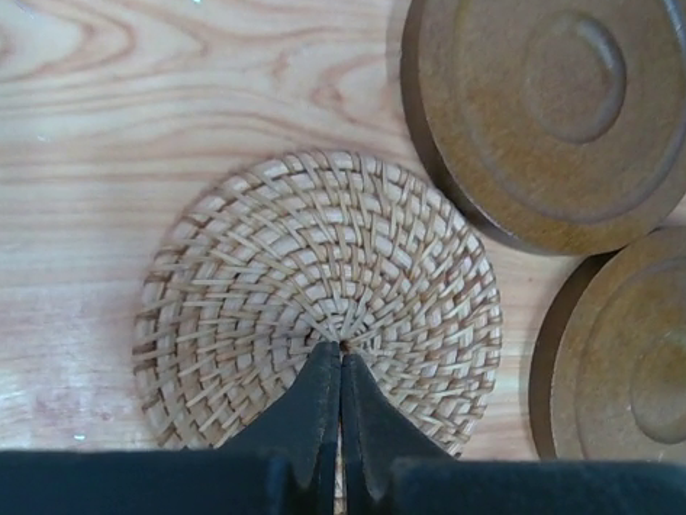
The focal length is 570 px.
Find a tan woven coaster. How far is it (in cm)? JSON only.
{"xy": [309, 248], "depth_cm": 16.0}
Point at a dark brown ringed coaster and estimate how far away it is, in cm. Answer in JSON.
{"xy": [557, 57], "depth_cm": 17.1}
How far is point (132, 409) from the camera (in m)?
0.149
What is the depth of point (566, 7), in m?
0.172
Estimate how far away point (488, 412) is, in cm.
18.1
